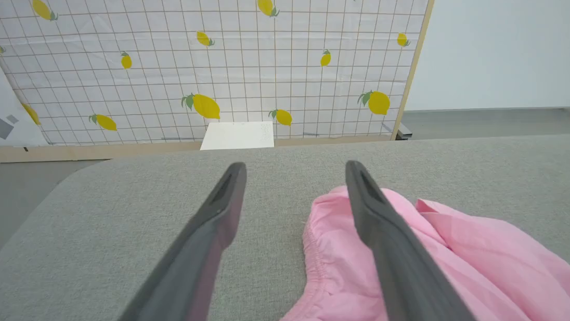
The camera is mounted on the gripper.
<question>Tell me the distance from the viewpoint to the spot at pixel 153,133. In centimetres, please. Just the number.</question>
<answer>83.5</answer>
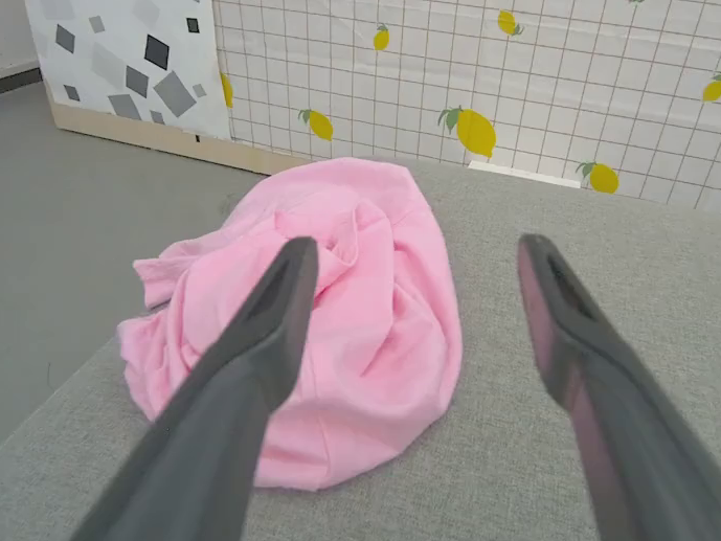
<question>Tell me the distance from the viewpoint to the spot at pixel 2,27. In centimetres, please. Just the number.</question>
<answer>147.3</answer>
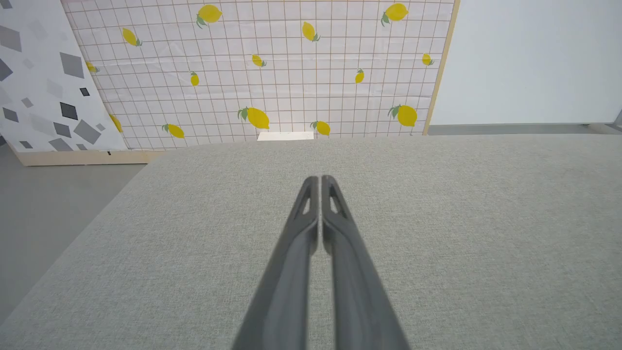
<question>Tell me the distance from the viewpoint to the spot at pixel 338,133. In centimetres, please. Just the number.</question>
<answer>92.6</answer>
